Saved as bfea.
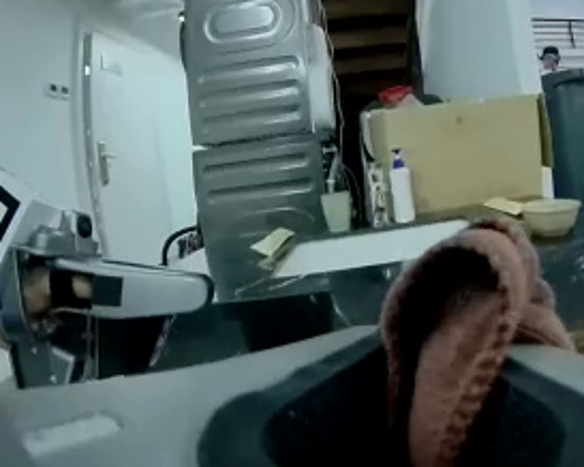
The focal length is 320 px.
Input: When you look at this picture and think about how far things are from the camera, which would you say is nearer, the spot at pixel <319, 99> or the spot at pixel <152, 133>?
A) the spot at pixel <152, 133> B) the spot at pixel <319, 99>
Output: B
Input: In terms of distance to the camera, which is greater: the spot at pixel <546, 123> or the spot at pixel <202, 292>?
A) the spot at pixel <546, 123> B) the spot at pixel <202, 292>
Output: A
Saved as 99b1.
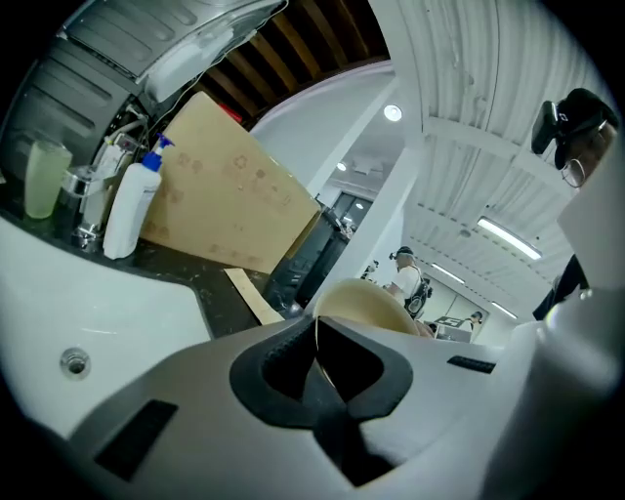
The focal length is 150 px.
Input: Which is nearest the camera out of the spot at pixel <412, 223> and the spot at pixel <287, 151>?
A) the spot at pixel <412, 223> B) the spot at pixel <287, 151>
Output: B
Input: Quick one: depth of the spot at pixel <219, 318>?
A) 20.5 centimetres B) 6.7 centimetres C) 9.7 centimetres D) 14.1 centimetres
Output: A
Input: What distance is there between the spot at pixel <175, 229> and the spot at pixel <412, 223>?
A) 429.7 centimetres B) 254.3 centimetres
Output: A
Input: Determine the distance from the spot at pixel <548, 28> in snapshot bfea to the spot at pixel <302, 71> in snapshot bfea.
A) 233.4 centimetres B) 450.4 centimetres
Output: B
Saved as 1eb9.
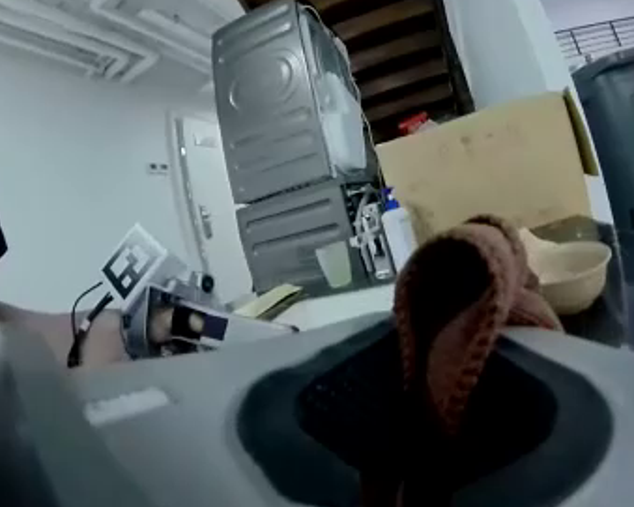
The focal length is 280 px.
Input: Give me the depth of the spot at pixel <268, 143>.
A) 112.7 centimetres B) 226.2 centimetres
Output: A
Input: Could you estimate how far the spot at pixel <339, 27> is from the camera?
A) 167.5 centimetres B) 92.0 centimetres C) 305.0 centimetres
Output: A
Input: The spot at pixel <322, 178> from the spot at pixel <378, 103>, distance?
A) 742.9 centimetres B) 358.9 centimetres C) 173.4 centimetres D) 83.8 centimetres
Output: C
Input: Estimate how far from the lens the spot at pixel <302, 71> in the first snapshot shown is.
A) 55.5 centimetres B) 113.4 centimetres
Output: B
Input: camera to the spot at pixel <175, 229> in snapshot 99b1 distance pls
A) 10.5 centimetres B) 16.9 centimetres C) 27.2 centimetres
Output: C
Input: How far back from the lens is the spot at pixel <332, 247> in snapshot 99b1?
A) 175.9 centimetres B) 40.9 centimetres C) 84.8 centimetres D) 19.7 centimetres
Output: A
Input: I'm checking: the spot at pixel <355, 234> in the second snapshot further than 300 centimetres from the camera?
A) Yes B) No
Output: B
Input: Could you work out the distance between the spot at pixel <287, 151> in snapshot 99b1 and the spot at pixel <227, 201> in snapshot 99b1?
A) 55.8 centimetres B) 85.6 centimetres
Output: B
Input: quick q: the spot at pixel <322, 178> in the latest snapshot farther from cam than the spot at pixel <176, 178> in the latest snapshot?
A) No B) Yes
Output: A
